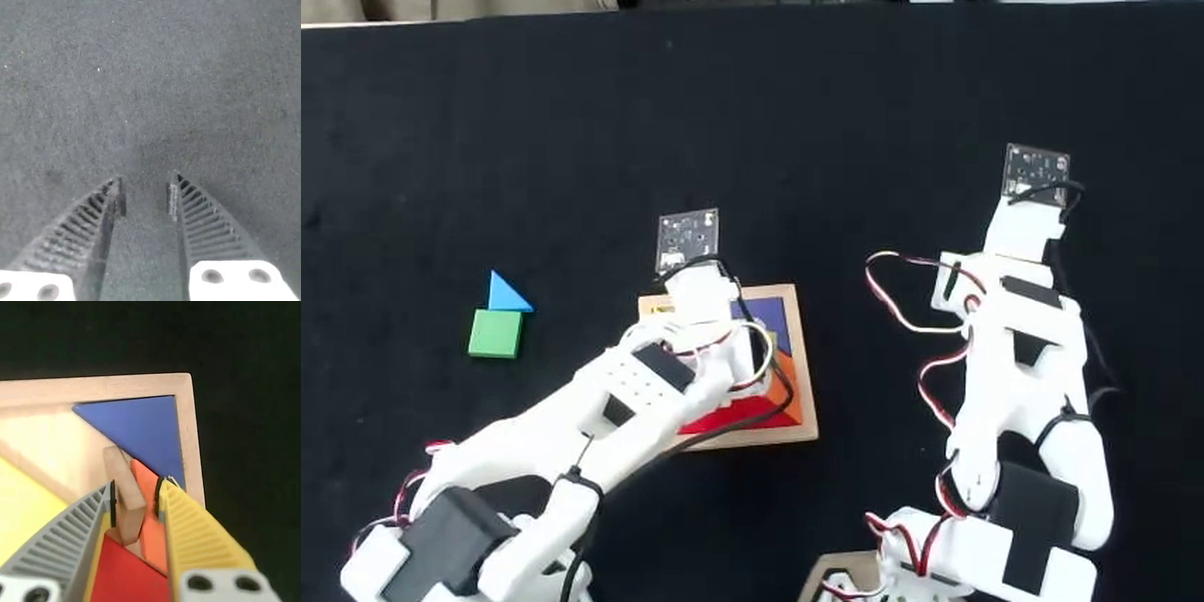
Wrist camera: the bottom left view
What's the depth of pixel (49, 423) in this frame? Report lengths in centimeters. Roughly 12.7 cm from the viewpoint.
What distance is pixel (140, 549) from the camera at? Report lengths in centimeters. I'd estimate 14.4 cm.
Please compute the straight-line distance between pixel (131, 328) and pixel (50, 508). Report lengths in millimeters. Roughly 95 mm.
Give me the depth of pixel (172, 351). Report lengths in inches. Close to 6.0 in.
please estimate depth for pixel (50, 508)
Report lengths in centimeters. Maybe 12.2 cm.
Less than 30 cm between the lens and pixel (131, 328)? yep
